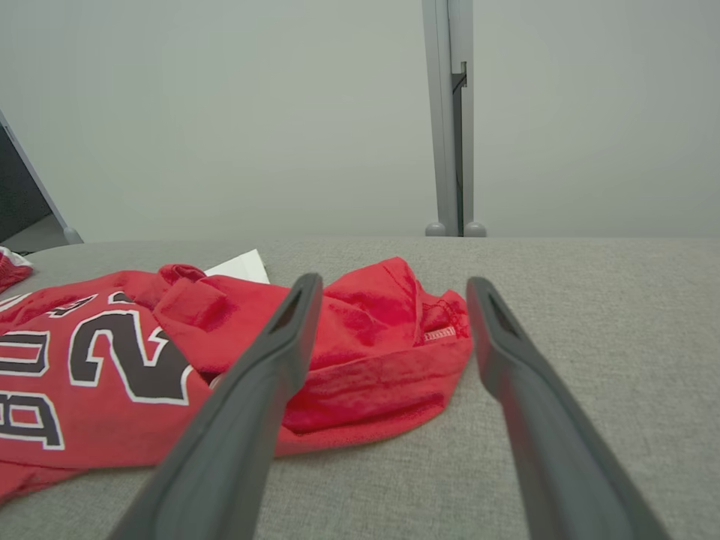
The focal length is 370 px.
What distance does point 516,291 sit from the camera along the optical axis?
10.47 inches

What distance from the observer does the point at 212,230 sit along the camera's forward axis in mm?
851

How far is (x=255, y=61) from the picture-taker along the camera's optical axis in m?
0.610

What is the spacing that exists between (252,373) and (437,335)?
0.173 m

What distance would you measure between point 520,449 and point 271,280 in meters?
0.292

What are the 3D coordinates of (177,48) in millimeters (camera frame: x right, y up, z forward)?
(-312, 380, 643)

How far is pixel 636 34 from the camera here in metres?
0.422

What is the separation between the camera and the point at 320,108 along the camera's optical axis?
617mm

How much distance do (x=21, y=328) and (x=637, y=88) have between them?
0.676 m

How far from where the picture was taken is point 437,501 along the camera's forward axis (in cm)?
15.3

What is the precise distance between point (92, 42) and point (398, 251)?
2.420ft

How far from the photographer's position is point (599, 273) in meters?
0.271

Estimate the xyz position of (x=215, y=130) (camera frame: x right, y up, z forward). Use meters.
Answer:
(-0.269, 0.262, 0.707)

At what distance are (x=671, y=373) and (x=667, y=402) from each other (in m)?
0.022

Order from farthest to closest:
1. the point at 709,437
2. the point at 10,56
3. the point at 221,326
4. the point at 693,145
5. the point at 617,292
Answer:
1. the point at 10,56
2. the point at 693,145
3. the point at 617,292
4. the point at 221,326
5. the point at 709,437

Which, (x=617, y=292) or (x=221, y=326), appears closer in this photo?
(x=221, y=326)

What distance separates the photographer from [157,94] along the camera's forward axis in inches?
27.78

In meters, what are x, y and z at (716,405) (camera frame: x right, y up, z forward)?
(0.178, -0.068, 0.160)

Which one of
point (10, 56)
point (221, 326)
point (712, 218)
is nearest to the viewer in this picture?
point (221, 326)

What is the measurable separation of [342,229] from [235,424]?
67.9 centimetres

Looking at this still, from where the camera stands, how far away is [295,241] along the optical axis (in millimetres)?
427

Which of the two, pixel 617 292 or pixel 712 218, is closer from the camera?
pixel 617 292

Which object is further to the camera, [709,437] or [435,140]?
[435,140]
